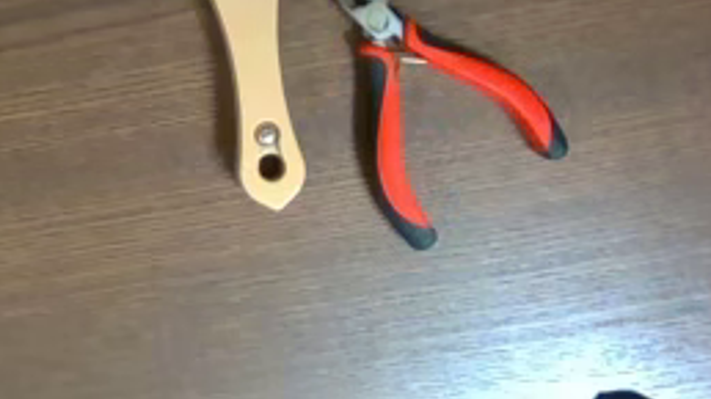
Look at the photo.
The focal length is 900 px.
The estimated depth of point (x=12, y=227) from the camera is 13.2 in.
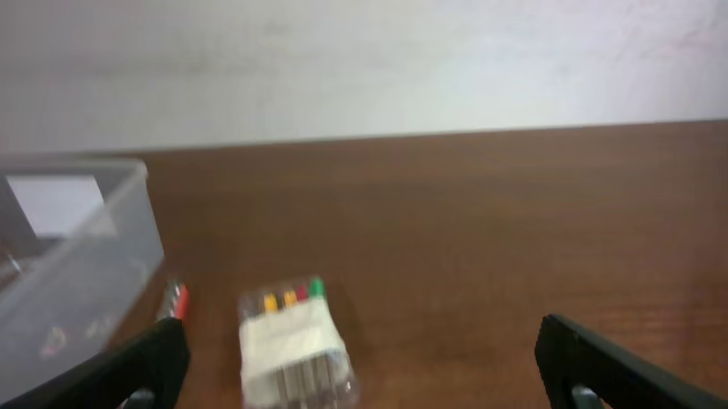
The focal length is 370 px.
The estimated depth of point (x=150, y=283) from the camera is 13.3 in.
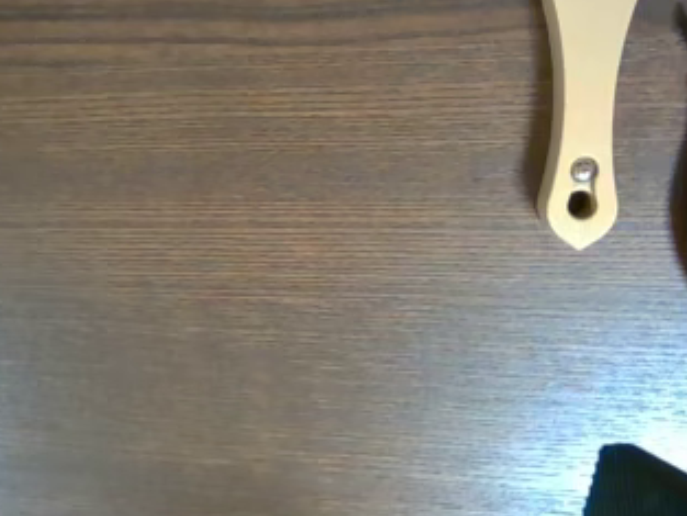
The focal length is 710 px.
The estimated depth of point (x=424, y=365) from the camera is 12.0 in.
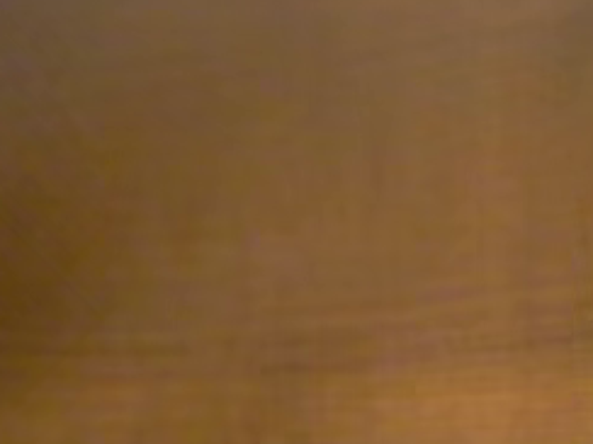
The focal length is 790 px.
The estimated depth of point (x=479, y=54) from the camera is 13.6 in.
